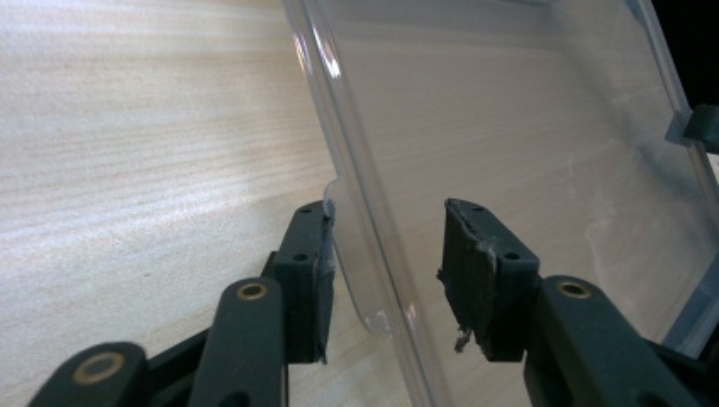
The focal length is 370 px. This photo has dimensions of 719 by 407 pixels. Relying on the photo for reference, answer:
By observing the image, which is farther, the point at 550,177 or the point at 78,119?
the point at 550,177

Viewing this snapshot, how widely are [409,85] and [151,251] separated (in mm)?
123

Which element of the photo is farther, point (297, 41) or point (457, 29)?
point (457, 29)

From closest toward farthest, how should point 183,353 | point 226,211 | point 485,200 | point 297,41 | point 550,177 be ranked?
point 183,353
point 226,211
point 297,41
point 485,200
point 550,177

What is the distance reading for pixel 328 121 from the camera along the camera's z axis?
0.417 ft

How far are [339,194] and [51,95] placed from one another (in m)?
0.081

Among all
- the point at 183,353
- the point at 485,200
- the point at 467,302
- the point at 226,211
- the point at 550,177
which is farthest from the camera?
the point at 550,177

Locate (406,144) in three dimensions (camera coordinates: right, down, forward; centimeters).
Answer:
(1.8, -2.3, 14.6)

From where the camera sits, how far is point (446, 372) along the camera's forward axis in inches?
4.07

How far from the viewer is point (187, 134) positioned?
11.1 cm

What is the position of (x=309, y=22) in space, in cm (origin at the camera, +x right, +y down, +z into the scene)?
(-2.1, -7.4, 15.0)

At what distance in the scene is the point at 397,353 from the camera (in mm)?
99

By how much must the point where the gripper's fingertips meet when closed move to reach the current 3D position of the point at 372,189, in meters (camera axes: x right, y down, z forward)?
(-0.005, -0.012, 0.009)

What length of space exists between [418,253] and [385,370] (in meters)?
0.038

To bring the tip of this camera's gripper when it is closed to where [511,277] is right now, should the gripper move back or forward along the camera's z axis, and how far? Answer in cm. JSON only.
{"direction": "back", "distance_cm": 4.4}

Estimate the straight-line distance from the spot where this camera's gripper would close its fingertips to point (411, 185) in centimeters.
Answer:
2.8

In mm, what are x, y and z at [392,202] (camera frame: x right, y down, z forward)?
(11, 0, 125)

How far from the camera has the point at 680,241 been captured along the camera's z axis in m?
0.259

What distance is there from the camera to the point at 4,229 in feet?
0.267

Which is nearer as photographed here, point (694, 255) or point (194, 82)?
point (194, 82)

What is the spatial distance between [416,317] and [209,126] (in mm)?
86

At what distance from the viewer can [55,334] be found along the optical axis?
79 millimetres

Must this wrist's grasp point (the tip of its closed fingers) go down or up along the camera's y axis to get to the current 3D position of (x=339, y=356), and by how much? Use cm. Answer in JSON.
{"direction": "down", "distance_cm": 3.8}

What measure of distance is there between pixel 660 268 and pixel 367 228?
0.740 ft

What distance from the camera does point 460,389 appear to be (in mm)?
104

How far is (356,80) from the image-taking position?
0.478ft

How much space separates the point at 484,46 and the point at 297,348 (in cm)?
20.3
